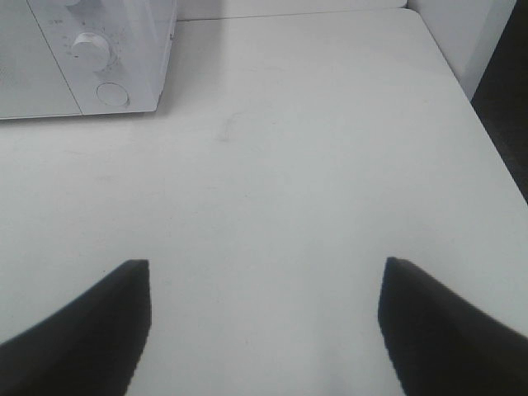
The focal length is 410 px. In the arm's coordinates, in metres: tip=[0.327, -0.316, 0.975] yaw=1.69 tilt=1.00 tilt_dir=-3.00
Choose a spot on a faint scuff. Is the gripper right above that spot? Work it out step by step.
Faint scuff: at (225, 128)
Going straight down, the gripper lands: below the picture
Gap right in the picture ≈ -0.049 m
Gap up in the picture ≈ 0.319 m
Picture right, in the arm's axes = (cos(yaw), sin(yaw)) = (cos(1.69), sin(1.69)) = (-0.119, 0.993)
Picture up, in the arm's axes = (-sin(yaw), cos(yaw)) = (-0.993, -0.119)
Move = gap right × picture right + gap up × picture up = -0.049 × (-0.119, 0.993) + 0.319 × (-0.993, -0.119) = (-0.311, -0.087) m
Goal = tip + move = (0.327, -0.316) + (-0.311, -0.087) = (0.016, -0.403) m
Length of the move = √((-0.311)² + (-0.087)²) = 0.323 m
Lined up (within 0.02 m)? 0.323 ≥ 0.02, so no
